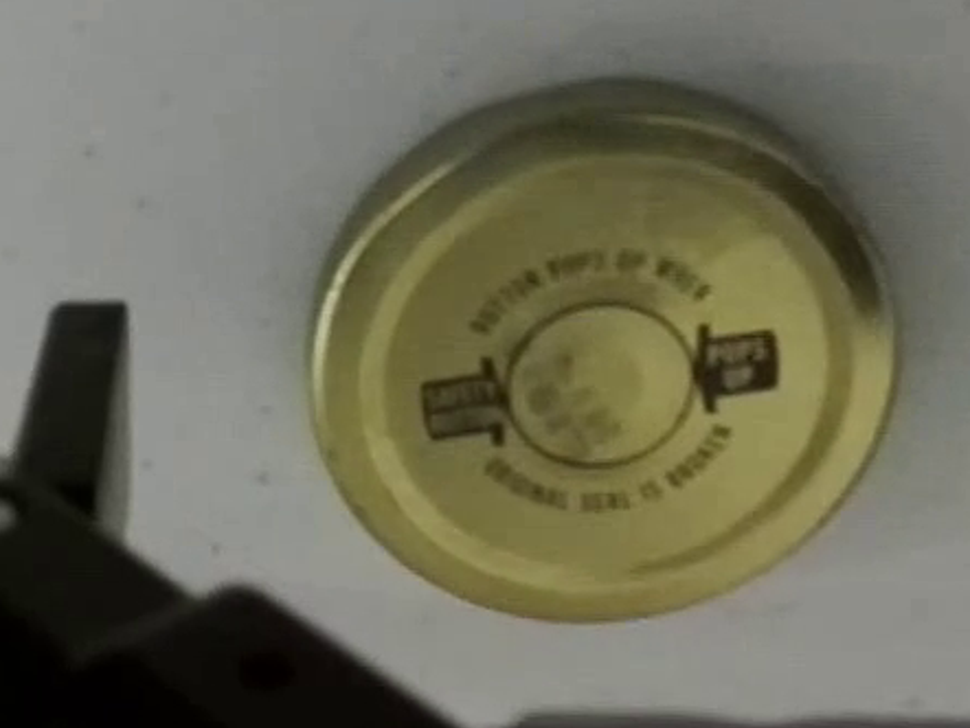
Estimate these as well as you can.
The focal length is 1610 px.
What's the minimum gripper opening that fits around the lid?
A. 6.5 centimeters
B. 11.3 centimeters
A. 6.5 centimeters
